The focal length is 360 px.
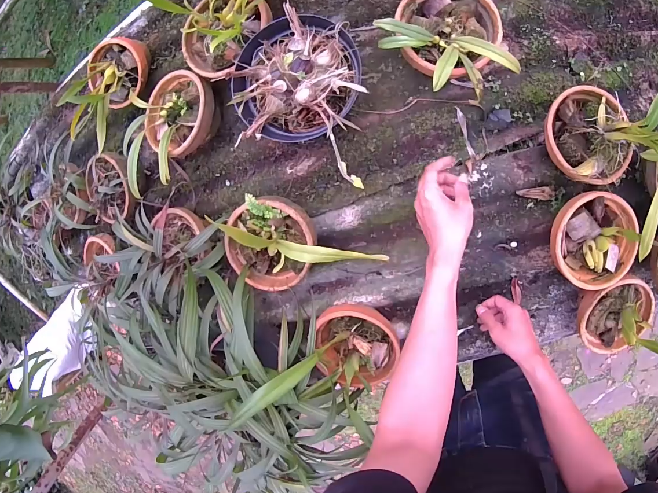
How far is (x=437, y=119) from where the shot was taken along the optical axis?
0.520 metres

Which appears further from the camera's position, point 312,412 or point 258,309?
point 258,309

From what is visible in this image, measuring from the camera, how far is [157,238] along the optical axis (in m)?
0.523

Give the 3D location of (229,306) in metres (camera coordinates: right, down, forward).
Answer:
(-0.148, 0.086, 0.505)

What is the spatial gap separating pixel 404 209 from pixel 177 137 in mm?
411

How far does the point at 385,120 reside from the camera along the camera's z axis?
1.804 ft

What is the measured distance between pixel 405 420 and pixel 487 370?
1.437 feet

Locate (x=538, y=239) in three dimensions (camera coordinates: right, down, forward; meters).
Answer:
(0.353, -0.013, 0.532)

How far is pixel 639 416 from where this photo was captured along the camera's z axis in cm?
109.2

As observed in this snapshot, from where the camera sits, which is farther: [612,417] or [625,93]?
[612,417]

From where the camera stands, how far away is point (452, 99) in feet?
1.709

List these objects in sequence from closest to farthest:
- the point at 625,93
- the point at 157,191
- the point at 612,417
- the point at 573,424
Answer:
the point at 573,424, the point at 625,93, the point at 157,191, the point at 612,417

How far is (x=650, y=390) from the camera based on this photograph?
1048 millimetres

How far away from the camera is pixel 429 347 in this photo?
1.308 feet

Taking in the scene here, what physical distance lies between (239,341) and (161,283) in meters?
0.194

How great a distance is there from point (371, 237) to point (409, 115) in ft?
0.711

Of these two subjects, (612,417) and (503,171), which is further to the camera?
(612,417)

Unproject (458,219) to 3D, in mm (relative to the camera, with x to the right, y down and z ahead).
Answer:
(164, -34, 434)

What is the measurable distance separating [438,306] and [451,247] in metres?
0.076

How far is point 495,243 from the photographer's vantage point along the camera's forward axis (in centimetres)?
55.6

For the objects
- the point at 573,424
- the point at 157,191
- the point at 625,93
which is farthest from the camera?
the point at 157,191

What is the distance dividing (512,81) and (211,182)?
1.864ft

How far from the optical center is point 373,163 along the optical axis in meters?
0.574
